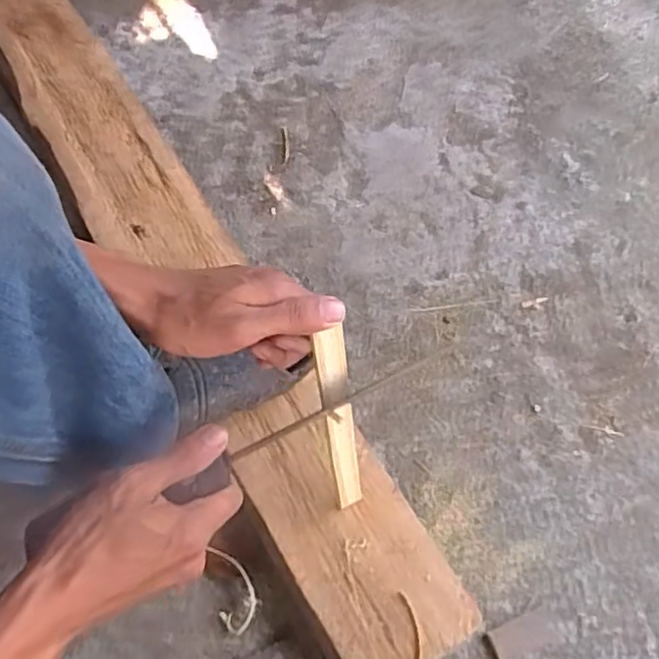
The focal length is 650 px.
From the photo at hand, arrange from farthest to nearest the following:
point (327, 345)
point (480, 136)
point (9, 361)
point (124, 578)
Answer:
1. point (480, 136)
2. point (327, 345)
3. point (124, 578)
4. point (9, 361)

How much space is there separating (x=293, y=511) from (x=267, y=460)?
48 millimetres

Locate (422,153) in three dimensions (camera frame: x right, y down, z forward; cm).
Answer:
(11.8, -22.4, 80.1)

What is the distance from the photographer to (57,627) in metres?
0.37

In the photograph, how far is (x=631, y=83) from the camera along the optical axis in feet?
2.85

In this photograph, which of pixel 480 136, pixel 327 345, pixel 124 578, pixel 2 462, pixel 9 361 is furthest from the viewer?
pixel 480 136

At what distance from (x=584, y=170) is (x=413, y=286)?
280mm

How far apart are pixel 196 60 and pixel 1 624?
2.312ft

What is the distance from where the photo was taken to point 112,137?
2.297 feet

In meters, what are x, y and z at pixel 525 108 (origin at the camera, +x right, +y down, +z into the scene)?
(0.261, -0.295, 0.839)

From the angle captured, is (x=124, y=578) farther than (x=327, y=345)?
No

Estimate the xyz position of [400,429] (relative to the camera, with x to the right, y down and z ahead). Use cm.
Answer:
(6.9, 9.5, 66.5)

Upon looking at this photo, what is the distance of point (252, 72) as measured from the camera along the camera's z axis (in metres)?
0.84

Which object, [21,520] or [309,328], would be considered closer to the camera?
[309,328]

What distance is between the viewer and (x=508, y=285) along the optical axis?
2.422 feet

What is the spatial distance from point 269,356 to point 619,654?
0.42m

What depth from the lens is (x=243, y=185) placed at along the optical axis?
30.04 inches

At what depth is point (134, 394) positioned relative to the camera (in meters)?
0.38

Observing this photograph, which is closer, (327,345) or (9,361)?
(9,361)

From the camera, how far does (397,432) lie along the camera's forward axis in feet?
2.18

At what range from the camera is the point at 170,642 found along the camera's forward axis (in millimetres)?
576

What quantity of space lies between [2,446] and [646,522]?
0.58 m

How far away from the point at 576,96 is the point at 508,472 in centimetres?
51.8
